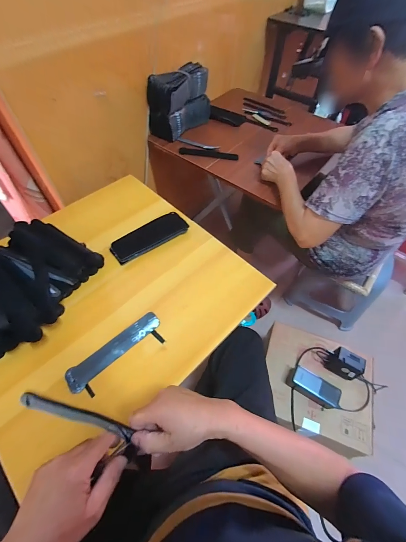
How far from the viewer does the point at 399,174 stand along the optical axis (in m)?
0.497

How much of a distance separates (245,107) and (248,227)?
499mm

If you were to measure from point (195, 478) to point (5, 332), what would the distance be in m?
0.447

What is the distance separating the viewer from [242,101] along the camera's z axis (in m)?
1.033

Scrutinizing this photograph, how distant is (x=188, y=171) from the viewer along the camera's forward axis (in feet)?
3.632

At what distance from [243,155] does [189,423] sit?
80.0 centimetres

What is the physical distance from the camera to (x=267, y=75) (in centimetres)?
127.1

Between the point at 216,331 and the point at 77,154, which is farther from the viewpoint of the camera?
the point at 77,154

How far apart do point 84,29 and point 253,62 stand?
878 millimetres

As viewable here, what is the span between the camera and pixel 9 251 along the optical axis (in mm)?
571

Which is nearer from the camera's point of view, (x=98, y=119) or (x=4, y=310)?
(x=4, y=310)

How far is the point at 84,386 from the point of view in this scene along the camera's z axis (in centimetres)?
46.6

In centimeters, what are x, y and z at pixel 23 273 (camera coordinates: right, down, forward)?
(-38.2, 0.4, 52.8)

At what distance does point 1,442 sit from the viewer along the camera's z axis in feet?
1.364

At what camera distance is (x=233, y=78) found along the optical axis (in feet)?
3.637

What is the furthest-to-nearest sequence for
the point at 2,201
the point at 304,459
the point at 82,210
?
1. the point at 2,201
2. the point at 82,210
3. the point at 304,459

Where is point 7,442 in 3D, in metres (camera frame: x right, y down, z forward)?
(-0.330, 0.289, 0.421)

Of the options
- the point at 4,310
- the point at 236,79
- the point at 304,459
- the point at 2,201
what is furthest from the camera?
the point at 236,79

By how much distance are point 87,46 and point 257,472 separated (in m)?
1.024

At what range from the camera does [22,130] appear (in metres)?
0.620

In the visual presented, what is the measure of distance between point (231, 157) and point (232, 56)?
21.52 inches

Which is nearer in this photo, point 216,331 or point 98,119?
point 216,331

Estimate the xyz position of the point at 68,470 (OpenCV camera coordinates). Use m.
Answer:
(-0.155, 0.230, 0.288)
